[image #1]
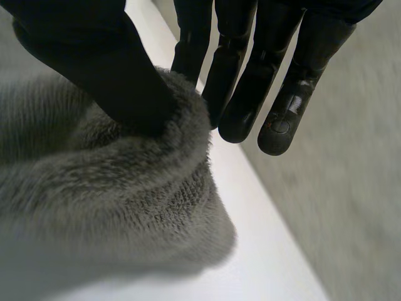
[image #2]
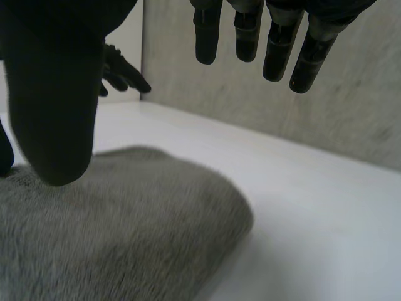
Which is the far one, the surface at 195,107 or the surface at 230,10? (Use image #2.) The surface at 195,107.
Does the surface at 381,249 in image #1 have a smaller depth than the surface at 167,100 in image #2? Yes.
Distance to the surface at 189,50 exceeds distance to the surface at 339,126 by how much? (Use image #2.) Around 217mm.
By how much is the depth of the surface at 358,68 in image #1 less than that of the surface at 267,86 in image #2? 106mm.
